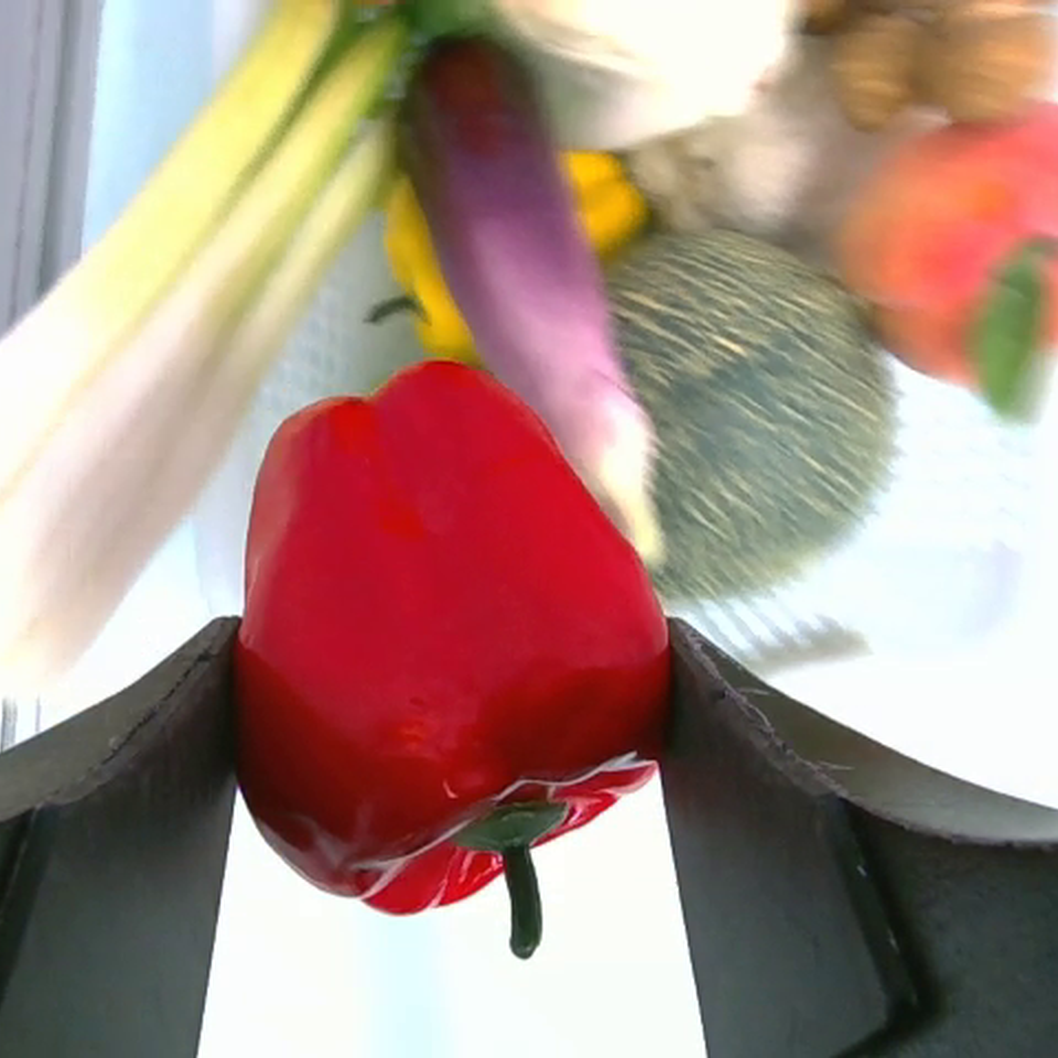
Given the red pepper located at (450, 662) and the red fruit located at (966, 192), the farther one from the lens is the red fruit.
